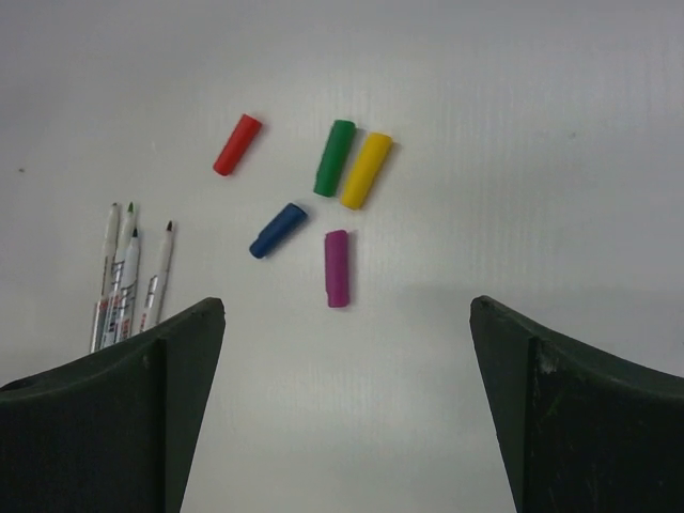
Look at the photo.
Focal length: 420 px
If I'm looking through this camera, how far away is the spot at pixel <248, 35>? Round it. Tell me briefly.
I'd estimate 26cm.
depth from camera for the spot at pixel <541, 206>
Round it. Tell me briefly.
Maybe 19cm.
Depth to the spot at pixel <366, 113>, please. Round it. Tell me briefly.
I'd say 22cm.
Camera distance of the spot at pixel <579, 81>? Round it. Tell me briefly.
18cm.
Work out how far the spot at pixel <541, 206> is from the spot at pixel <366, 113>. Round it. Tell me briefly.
10cm or so.
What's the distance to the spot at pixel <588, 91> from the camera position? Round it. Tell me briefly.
Around 18cm.
